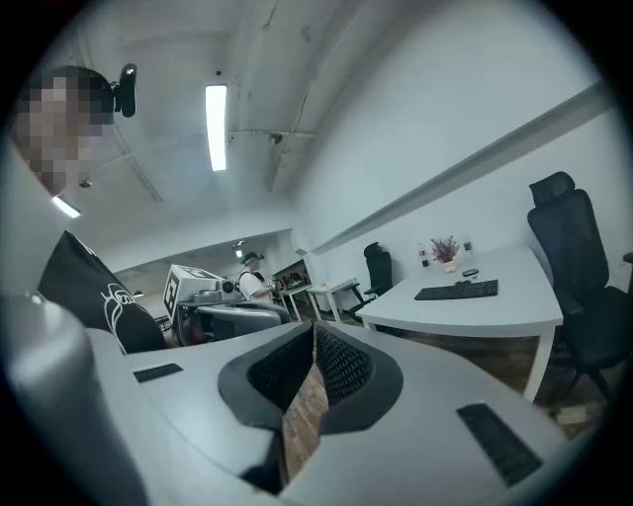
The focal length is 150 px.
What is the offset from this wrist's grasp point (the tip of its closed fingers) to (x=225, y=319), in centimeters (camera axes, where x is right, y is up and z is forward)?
(-8.6, -1.7, 2.5)

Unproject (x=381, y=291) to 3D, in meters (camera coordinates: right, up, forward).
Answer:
(0.791, -0.484, 1.715)

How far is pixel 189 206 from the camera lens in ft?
7.919

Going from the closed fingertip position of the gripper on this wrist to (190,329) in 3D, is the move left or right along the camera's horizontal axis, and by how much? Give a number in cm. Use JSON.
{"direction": "left", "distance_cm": 14.4}

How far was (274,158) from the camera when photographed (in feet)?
7.897

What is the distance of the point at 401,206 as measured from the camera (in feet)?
4.706

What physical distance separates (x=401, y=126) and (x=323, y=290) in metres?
2.246

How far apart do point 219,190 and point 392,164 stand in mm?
3186

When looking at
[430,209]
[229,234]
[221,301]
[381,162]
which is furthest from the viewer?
[229,234]

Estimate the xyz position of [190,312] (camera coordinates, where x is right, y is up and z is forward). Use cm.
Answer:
(-15.1, -7.4, 14.1)

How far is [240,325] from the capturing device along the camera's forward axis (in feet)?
0.423

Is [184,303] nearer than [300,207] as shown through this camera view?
Yes

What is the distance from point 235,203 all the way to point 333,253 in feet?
7.410

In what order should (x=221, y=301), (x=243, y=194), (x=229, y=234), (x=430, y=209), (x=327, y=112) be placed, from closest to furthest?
(x=221, y=301), (x=430, y=209), (x=327, y=112), (x=229, y=234), (x=243, y=194)

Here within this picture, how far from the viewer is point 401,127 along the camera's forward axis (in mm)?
1027

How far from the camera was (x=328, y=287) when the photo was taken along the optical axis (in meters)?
2.323

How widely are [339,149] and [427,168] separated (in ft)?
3.851

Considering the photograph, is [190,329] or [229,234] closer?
[190,329]

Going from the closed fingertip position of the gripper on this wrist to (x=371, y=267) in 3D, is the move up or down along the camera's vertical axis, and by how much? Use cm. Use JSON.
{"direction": "down", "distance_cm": 15.7}

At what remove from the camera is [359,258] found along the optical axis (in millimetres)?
2187

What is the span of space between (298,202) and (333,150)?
4.802 feet

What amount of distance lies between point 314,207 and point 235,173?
5.266 feet

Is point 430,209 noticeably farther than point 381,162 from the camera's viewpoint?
No

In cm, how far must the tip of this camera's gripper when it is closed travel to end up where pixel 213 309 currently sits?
10.7

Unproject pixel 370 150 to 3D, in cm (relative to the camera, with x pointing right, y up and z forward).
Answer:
(58.0, 108.7, 138.7)

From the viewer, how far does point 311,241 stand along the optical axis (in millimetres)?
3091

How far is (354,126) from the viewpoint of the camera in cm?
142.9
